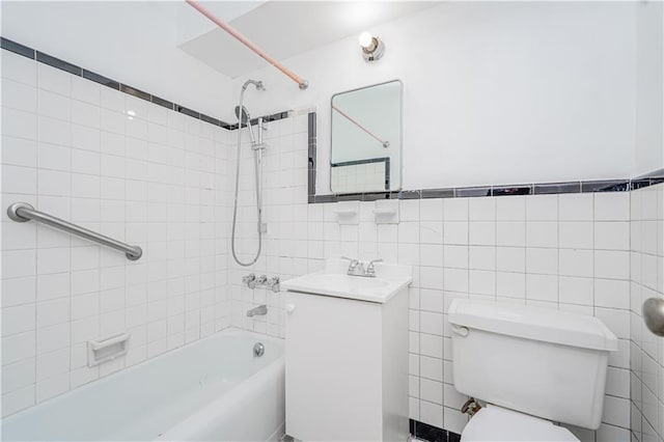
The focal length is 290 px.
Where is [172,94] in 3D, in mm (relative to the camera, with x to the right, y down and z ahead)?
(-954, -755, 1715)

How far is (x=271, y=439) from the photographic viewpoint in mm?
1352

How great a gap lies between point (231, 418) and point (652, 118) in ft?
6.19

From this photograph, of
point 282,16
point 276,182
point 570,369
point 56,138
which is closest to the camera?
point 570,369

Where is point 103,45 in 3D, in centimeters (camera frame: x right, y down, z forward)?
(-112, -86, 140)

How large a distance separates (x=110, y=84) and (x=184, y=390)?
1.69 m

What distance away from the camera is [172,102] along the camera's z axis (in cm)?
171

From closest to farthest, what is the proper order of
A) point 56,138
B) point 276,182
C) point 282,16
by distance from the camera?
point 56,138 → point 282,16 → point 276,182

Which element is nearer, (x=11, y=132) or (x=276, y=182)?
(x=11, y=132)

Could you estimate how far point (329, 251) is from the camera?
166 centimetres

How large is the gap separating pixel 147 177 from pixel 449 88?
5.40 ft

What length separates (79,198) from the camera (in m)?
1.30

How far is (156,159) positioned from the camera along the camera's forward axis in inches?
63.7

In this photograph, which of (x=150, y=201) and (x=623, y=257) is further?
(x=150, y=201)

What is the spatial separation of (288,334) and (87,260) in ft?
3.28

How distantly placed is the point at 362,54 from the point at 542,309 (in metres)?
1.52

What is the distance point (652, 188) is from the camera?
0.92m

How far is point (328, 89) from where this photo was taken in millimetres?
1711

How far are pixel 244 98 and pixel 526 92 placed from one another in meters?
1.69

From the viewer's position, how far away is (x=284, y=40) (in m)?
1.69

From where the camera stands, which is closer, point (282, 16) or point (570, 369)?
point (570, 369)

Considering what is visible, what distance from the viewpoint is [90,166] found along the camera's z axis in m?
1.34

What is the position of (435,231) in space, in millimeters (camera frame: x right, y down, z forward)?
(504, 53, 1396)
